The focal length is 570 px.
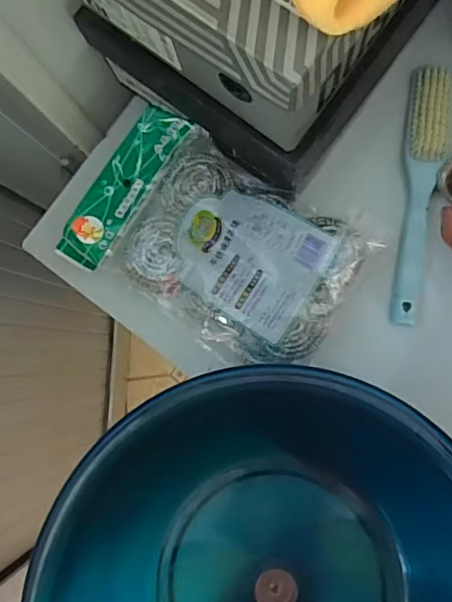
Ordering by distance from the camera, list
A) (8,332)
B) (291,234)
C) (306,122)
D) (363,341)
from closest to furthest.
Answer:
(306,122) → (291,234) → (363,341) → (8,332)

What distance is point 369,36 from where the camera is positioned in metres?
0.372

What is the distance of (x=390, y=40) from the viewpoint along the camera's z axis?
0.402 meters

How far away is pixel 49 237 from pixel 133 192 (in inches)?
4.58

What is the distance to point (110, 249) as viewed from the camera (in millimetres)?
484

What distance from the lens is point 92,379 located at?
0.941 m

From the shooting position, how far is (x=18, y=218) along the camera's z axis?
0.634 metres

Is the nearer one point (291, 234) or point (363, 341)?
point (291, 234)

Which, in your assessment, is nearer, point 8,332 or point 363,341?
point 363,341

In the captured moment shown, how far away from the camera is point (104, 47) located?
0.444 meters

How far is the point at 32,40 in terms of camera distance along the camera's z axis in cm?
42.4

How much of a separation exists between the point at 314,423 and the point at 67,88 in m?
0.353

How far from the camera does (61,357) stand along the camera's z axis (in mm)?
899

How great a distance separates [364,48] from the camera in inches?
14.86

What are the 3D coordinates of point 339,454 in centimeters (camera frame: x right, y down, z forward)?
(9.1, 12.3, 45.8)

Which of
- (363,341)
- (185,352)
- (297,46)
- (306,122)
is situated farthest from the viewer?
(363,341)

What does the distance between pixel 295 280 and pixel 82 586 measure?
275mm

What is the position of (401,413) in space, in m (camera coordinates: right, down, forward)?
(0.122, 0.078, 0.394)

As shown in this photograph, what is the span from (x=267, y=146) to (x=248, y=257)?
9.3 cm

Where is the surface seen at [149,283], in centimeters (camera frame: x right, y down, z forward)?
(-6.5, -1.5, 48.3)

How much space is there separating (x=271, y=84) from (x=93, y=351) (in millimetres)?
713

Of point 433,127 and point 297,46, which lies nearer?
point 297,46

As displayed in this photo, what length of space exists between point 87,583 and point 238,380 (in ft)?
0.616
